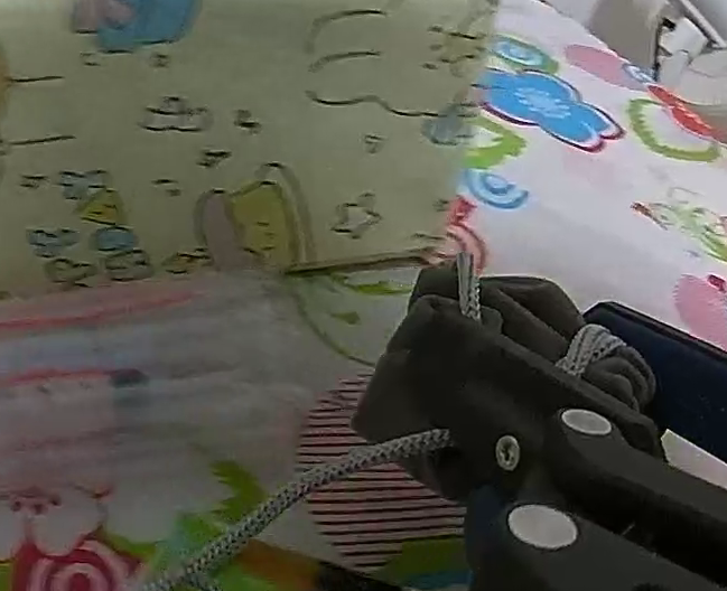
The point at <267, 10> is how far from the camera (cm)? Around 14.4 cm
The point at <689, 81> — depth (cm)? Around 71.8 cm
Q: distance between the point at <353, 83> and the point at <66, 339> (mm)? Around 100 mm
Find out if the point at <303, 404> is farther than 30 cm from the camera No
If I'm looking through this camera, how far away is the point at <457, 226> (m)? Around 0.247 m
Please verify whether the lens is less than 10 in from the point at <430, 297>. Yes
